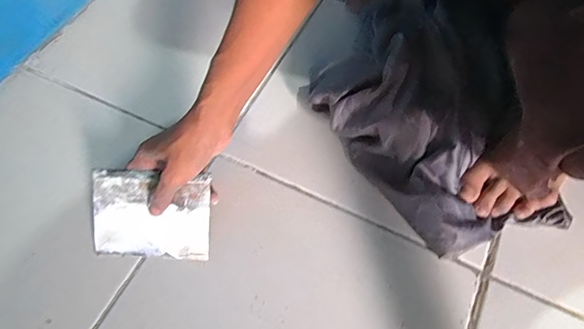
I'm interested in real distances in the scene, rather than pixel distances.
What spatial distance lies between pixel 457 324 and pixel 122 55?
528 mm

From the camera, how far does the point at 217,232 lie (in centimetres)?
42.6

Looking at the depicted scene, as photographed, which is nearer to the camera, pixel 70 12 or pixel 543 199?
pixel 543 199

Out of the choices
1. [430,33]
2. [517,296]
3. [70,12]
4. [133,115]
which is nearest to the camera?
[517,296]

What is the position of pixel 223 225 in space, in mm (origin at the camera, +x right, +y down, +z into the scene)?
(-74, 66, 431)

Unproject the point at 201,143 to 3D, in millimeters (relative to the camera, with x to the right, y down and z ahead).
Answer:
(-83, -19, 364)

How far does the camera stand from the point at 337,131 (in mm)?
441

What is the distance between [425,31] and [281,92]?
0.599 feet

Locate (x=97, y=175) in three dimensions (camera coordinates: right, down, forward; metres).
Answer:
(-0.196, 0.011, 0.403)

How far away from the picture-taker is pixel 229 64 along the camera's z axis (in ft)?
1.146

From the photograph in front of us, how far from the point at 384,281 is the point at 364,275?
0.021 metres

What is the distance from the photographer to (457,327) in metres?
0.380

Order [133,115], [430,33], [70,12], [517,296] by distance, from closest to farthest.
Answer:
[517,296]
[430,33]
[133,115]
[70,12]

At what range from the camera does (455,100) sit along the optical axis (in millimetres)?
416

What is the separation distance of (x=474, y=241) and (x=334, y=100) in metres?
0.205

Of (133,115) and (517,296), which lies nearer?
(517,296)

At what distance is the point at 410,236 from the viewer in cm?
41.8

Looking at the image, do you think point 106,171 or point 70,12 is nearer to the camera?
point 106,171

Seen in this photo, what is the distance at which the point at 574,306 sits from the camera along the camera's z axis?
387 mm

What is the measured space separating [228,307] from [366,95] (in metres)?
0.258

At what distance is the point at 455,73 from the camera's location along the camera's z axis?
423 millimetres

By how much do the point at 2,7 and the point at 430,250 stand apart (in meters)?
0.589

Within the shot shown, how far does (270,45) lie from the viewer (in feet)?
1.165
